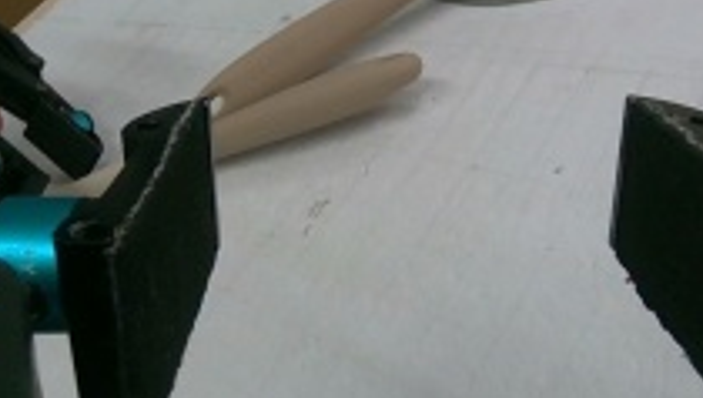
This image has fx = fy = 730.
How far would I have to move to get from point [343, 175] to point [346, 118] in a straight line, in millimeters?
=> 30 mm
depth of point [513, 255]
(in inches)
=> 8.0 in
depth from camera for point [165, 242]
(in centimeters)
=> 8.6 cm
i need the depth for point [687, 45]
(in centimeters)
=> 22.2 cm
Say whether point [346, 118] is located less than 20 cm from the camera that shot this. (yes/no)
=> no
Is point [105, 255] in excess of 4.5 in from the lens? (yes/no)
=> no
